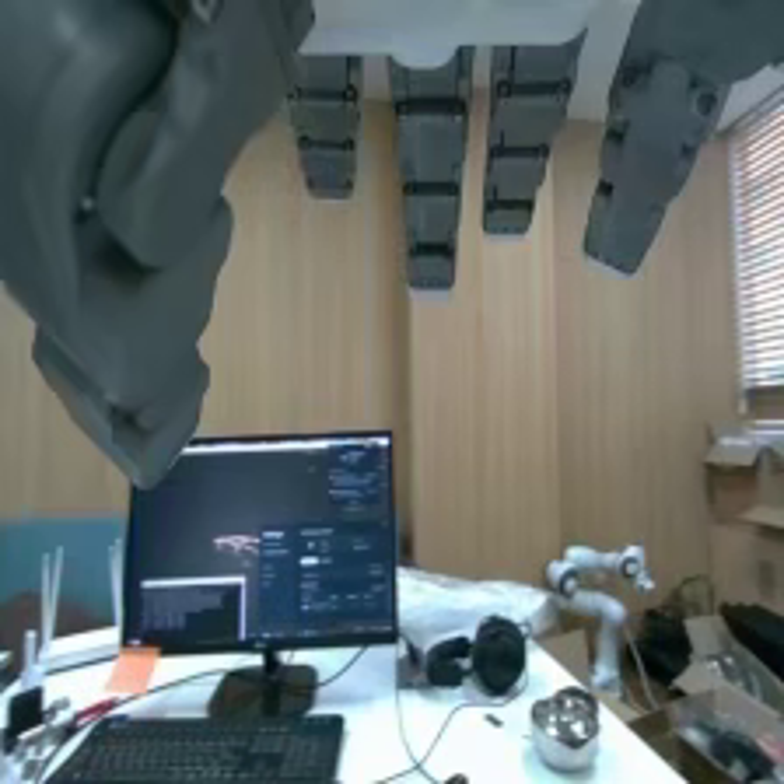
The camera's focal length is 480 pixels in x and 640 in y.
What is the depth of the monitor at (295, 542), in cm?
98.1
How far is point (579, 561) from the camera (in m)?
2.535
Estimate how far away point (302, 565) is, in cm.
98.0
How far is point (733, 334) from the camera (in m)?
3.184
